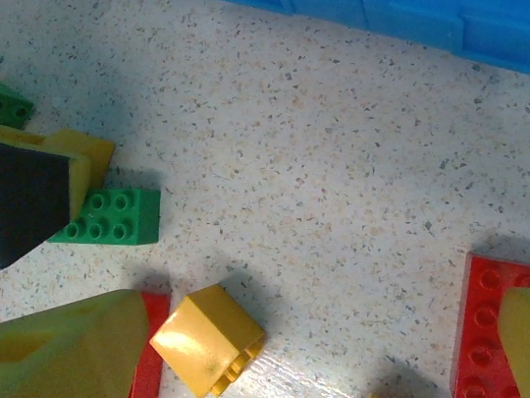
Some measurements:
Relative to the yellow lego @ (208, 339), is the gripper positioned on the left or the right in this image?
right
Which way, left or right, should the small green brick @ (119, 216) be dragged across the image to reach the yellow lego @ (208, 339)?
right
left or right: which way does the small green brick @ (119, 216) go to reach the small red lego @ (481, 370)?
right
